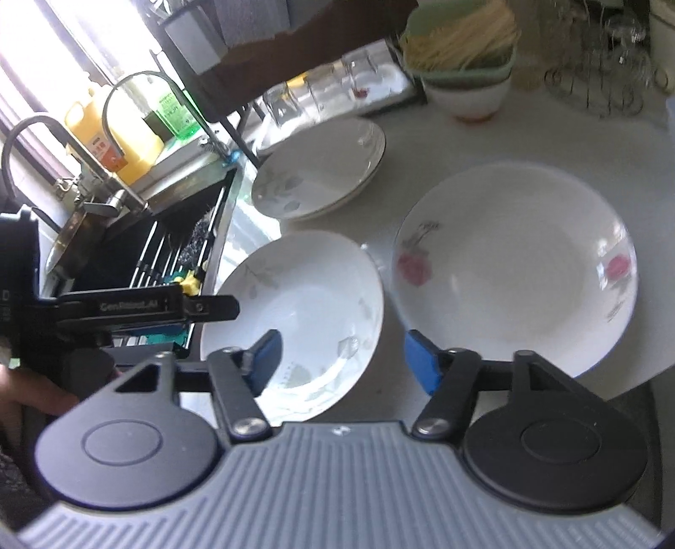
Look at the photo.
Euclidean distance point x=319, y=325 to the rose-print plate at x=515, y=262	18.2 centimetres
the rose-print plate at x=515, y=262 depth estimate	23.1 centimetres
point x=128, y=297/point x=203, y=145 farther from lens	point x=203, y=145
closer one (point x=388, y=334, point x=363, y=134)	point x=388, y=334
